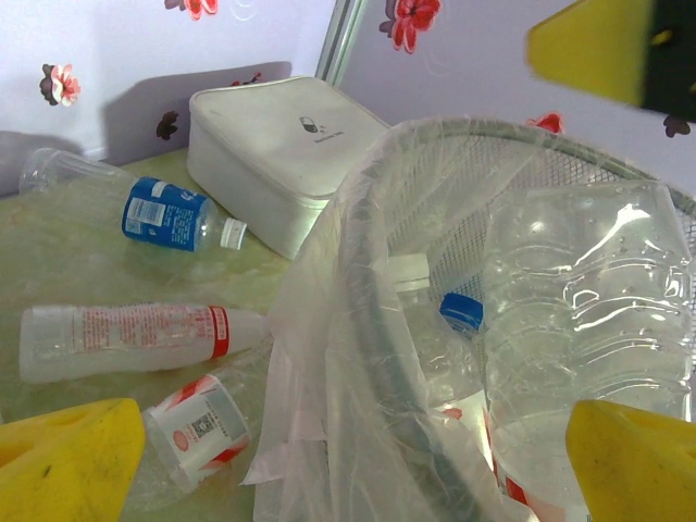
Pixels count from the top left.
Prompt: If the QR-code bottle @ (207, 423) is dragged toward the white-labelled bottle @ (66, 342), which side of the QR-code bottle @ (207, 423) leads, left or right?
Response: left

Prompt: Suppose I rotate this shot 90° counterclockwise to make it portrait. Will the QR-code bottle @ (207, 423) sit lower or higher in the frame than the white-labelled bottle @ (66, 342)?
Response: higher

